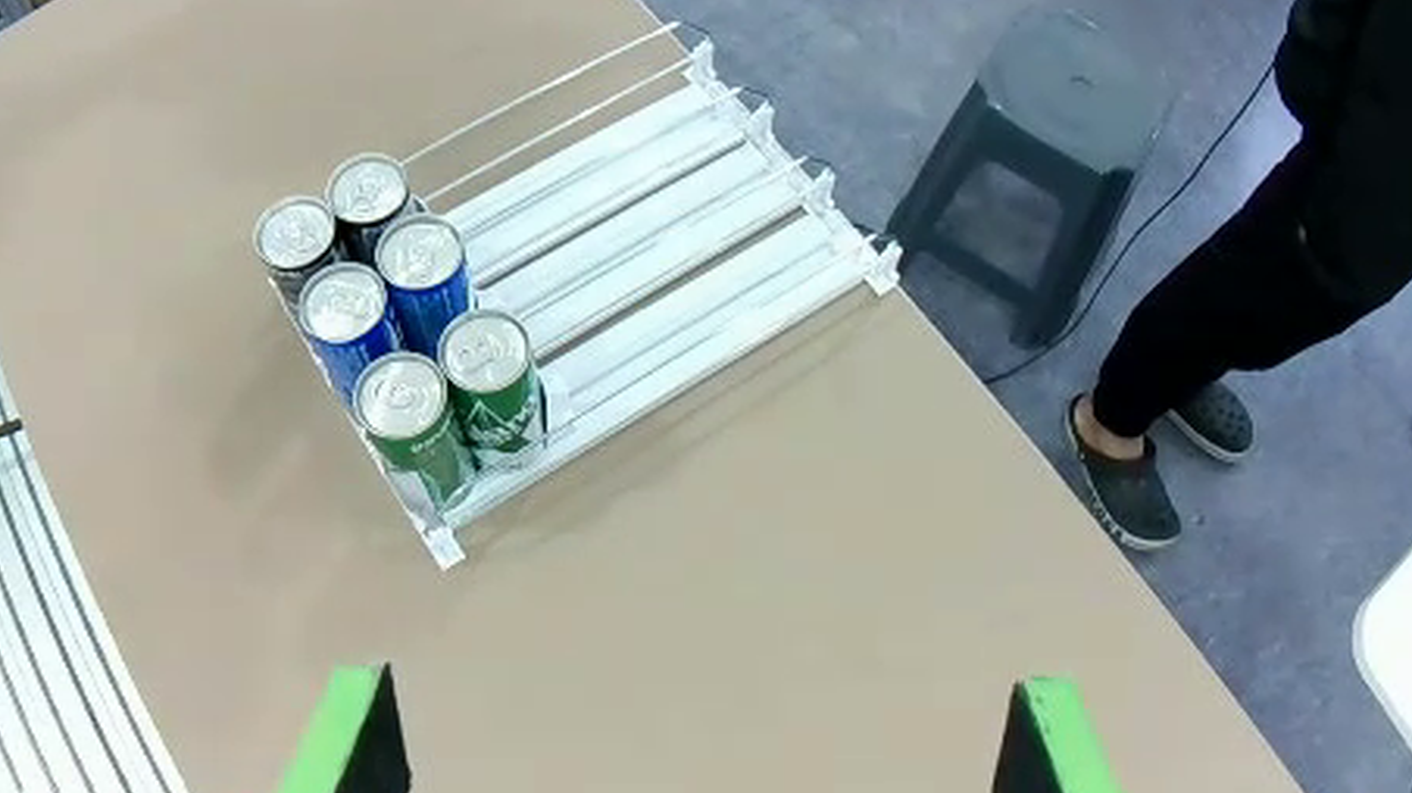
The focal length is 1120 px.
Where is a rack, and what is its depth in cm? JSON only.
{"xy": [660, 248], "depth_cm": 80.2}
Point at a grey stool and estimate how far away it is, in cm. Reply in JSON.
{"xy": [1063, 110], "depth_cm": 146.3}
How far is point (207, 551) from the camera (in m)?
0.703
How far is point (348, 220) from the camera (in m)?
0.665
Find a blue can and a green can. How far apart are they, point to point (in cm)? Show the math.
Blue can: pixel (423, 266), depth ≈ 63.3 cm
Green can: pixel (404, 407), depth ≈ 59.7 cm
Difference in the image plane ≈ 8.0 cm
Depth difference = 63.3 − 59.7 = 3.6 cm
Distance = √(difference in the image plane² + depth difference²) = √(8.0² + 3.6²) = 8.8 cm
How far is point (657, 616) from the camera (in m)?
0.696
